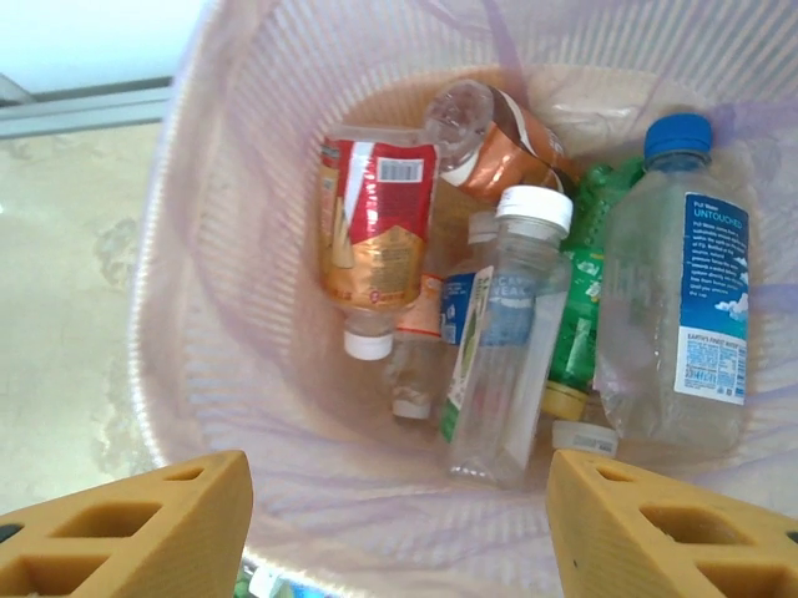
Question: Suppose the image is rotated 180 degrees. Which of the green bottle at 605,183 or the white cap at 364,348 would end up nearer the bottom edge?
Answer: the green bottle

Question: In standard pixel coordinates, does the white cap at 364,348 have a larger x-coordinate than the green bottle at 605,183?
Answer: no

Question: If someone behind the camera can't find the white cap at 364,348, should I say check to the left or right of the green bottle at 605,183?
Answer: left

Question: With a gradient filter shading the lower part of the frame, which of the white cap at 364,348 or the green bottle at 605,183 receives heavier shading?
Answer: the white cap

